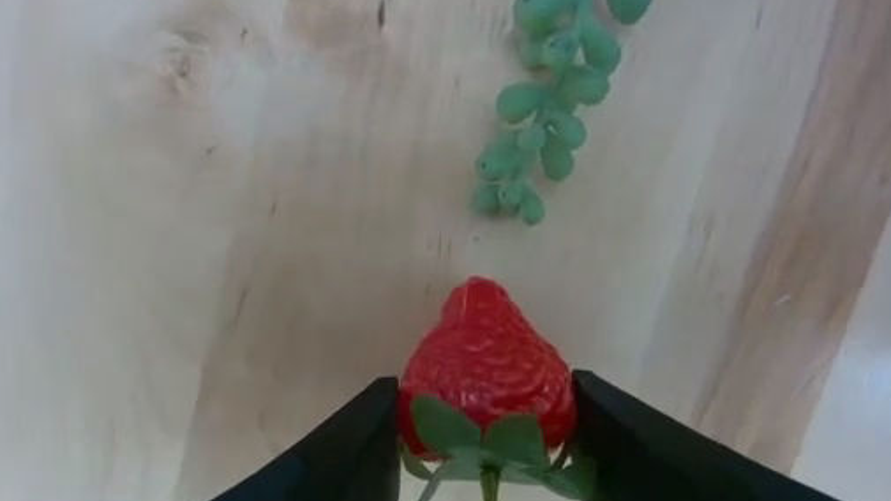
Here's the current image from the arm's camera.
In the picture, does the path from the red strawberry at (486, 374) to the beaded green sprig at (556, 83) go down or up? Up
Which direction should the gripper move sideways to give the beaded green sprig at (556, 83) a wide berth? Left
